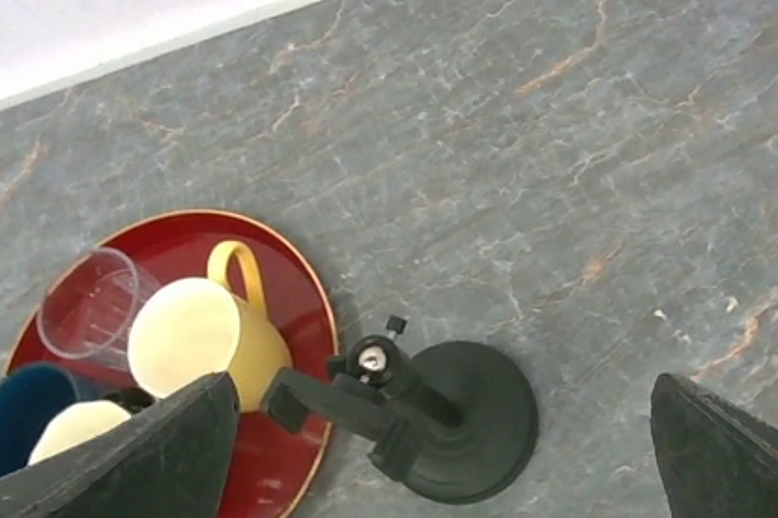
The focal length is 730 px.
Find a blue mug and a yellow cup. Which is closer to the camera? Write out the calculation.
Blue mug: at (15, 412), depth ≈ 52.1 cm
Yellow cup: at (195, 328), depth ≈ 47.1 cm
Compare the depths: 47.1 < 52.1
Closer to the camera: yellow cup
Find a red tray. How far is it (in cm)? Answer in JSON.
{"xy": [273, 462], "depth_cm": 53.3}
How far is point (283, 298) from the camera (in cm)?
57.8
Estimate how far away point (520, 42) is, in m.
0.613
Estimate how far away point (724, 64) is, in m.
0.557
